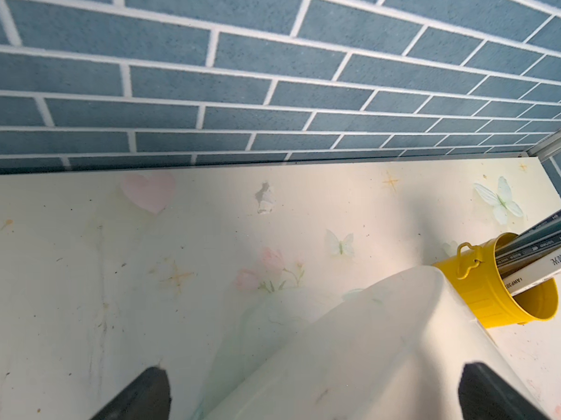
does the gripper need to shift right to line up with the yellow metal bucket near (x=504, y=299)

yes

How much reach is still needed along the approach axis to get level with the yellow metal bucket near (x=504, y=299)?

18.8 cm

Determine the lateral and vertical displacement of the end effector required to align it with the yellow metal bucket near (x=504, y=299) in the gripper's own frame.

right: 20.2 cm; down: 15.9 cm

